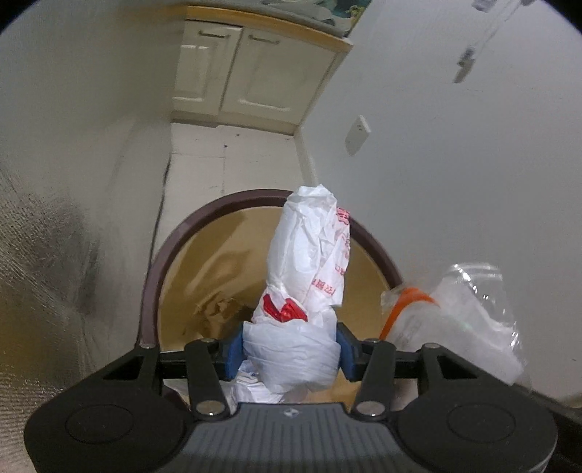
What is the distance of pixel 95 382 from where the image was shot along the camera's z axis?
0.200ft

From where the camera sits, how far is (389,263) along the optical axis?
0.28 m

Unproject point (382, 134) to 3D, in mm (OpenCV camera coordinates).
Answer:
(235, -337, 614)

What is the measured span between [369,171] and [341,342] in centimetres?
64.9

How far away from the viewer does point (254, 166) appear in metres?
0.97

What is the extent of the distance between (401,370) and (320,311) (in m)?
0.05

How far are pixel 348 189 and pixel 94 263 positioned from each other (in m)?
0.68

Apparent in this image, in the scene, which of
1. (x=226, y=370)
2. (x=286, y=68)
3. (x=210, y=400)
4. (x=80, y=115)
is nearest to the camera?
(x=210, y=400)

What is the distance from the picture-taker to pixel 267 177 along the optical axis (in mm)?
968

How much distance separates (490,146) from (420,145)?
17.9 cm

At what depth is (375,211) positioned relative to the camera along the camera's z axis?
2.147ft

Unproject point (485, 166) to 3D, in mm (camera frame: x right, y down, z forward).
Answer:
(337, -172, 358)

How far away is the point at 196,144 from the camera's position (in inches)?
35.98

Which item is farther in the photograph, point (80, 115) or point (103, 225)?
point (103, 225)

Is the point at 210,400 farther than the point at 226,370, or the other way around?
the point at 226,370

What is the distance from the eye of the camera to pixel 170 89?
2.074 feet

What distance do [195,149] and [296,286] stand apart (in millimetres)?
959

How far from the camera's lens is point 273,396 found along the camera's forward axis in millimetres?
111

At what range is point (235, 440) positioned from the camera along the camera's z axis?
50 mm

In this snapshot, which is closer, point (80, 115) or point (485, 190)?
point (80, 115)

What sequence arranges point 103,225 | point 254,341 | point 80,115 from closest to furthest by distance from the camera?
point 254,341
point 80,115
point 103,225

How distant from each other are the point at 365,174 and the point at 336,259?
0.62 metres

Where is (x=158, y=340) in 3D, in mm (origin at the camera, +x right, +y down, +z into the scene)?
(-92, 52, 168)
